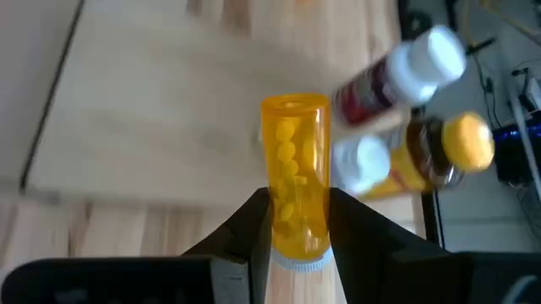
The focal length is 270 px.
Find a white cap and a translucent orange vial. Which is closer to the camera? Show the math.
White cap: pixel (438, 53), depth ≈ 23.8 cm
Translucent orange vial: pixel (296, 114), depth ≈ 8.5 cm
Depths: 8.5 < 23.8
Answer: translucent orange vial
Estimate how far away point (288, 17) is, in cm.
40.7
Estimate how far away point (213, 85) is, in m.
0.270
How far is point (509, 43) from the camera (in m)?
3.062
